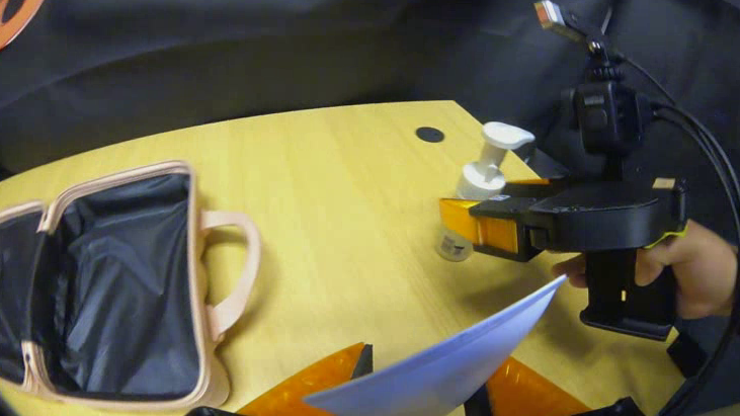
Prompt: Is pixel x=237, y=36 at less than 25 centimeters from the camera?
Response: nope

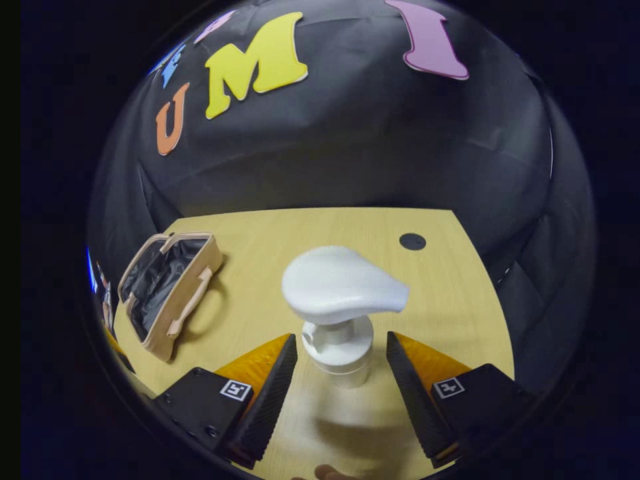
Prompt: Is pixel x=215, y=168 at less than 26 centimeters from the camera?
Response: nope

